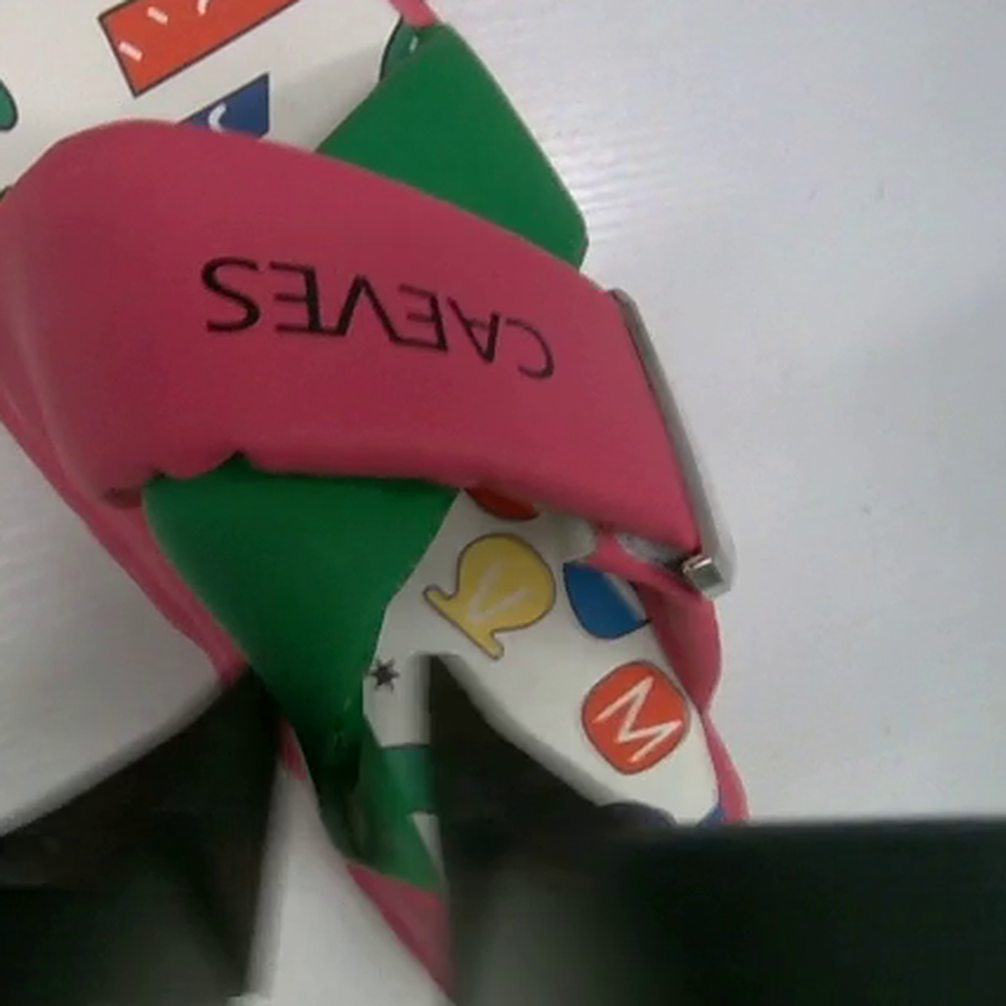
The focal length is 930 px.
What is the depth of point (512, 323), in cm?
12.0
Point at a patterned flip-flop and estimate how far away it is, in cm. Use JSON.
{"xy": [338, 363], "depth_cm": 10.4}
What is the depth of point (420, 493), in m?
0.114
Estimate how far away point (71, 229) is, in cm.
10.4
